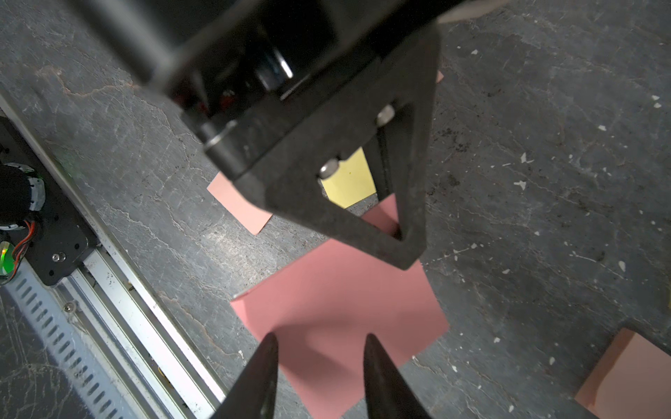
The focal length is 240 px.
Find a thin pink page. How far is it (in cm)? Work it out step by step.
Position in the image: (252, 217)
Edges: (211, 182), (264, 225)
Size in pixels = √((264 − 211)² + (225 − 182)²) = 68 px
True size ≈ 7.3 cm
Depth = focal length × true size ÷ size in pixels = 240 × 7.3 ÷ 68 = 25.8 cm
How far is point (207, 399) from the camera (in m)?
0.246
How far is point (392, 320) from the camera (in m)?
0.108
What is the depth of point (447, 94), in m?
0.240
